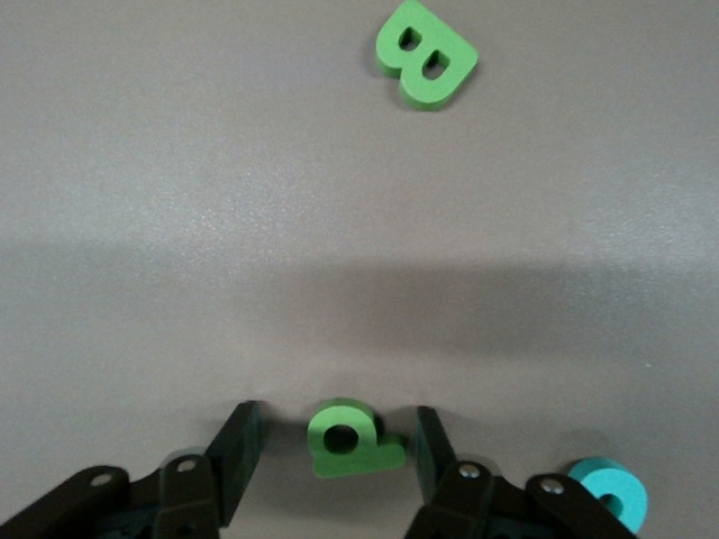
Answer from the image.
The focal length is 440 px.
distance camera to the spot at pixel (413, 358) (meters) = 0.151
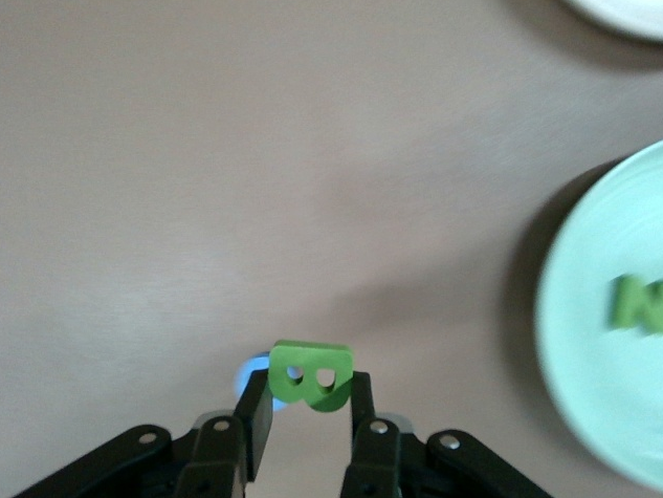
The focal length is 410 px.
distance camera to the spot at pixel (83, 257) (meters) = 0.237
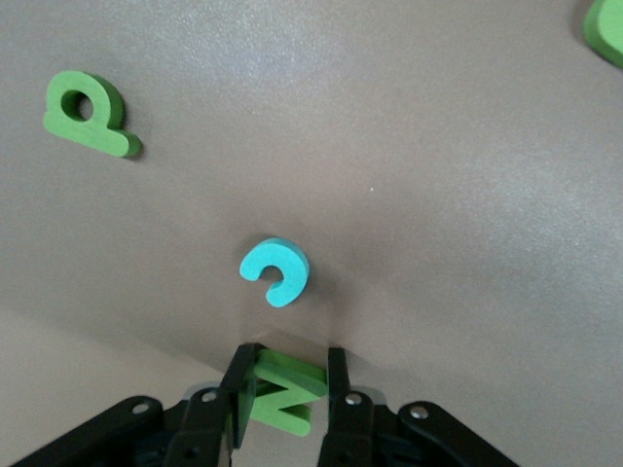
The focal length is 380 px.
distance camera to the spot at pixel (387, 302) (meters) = 0.148
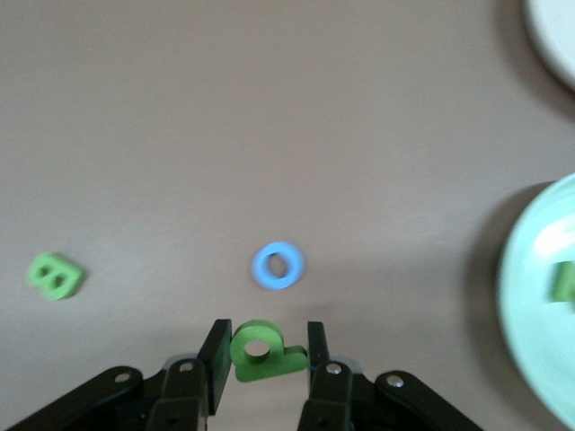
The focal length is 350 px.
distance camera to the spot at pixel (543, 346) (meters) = 0.248
